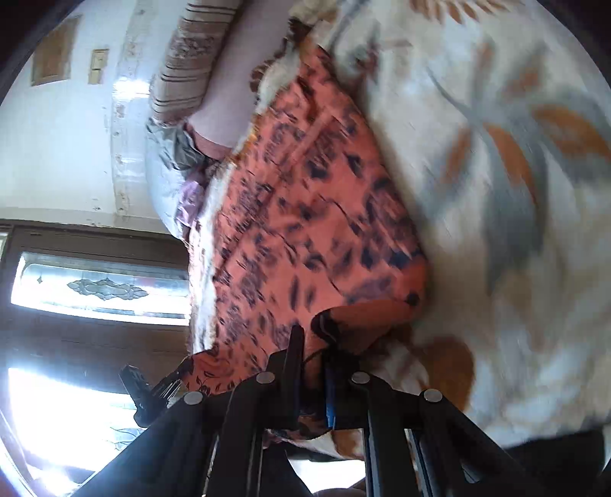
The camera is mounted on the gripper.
**Question:** Can you tell how far the point at [331, 444] is from the camera? A rough figure will do.
**Answer:** Approximately 162 mm

**Question:** How far is the point at [337, 186] from me, looking through this camera? A rough figure will do.
**Answer:** Approximately 181 mm

**Question:** depth check: the point at [349, 271] vs the point at [312, 200], which is farther
**Answer:** The point at [312, 200]

**Question:** Give me the direct distance from the point at [349, 271] to the point at [189, 234]. A rough figure will do.
**Answer:** Approximately 984 mm

**Question:** whats closer to the camera the point at [272, 311] or the point at [427, 151]
**Answer:** The point at [427, 151]

**Question:** what is distance of the point at [189, 234] to the camera
A rough figure will do.
**Answer:** Approximately 951 mm

